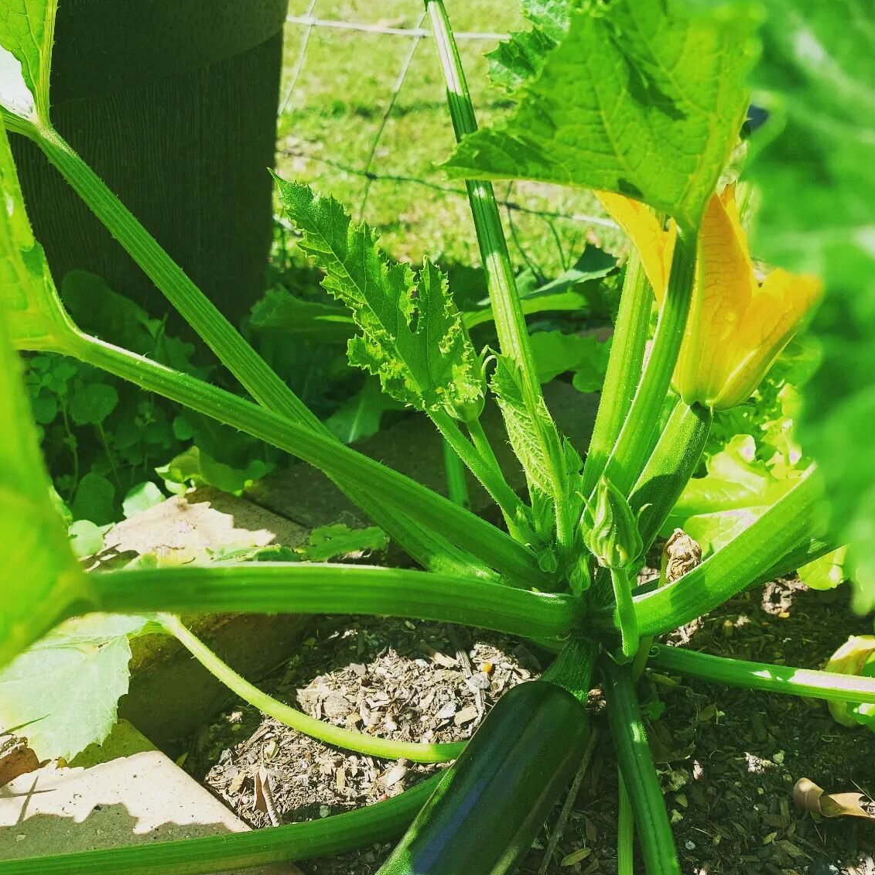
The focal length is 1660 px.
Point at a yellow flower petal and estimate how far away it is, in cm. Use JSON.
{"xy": [719, 300], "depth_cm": 70.4}
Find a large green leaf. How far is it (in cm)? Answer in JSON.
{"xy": [628, 104], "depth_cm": 59.8}
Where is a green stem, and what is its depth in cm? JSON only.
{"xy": [498, 267], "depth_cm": 84.6}
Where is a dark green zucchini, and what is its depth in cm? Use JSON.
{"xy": [446, 859], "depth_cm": 72.7}
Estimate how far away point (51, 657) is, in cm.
78.1
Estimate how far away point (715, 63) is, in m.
0.588
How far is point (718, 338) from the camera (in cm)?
71.7
